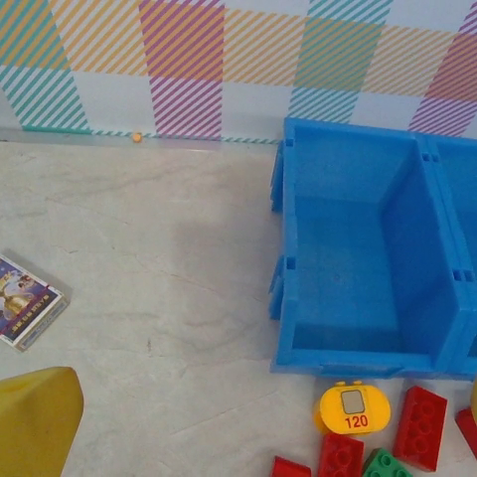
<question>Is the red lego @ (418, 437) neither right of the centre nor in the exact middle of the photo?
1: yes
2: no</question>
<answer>2</answer>
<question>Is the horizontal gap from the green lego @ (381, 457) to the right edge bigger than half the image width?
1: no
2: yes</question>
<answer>1</answer>
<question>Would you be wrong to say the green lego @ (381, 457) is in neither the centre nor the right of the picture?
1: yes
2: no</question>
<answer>1</answer>
